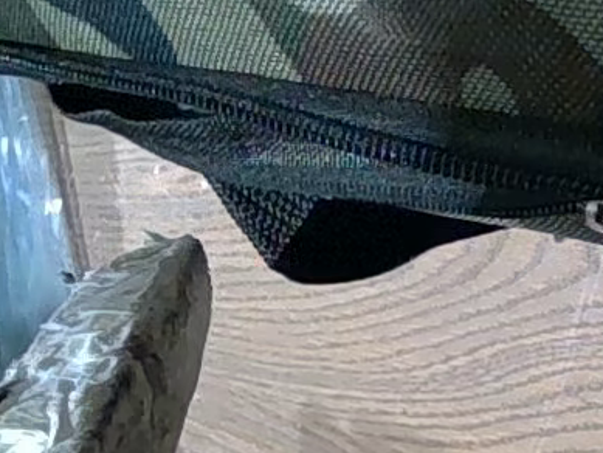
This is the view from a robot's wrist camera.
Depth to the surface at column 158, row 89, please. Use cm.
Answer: 19
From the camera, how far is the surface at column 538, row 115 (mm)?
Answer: 139
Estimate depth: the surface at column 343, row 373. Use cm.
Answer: 43
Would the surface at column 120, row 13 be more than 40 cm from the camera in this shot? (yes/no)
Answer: No
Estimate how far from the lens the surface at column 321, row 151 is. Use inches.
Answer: 7
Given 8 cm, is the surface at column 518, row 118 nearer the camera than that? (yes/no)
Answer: No
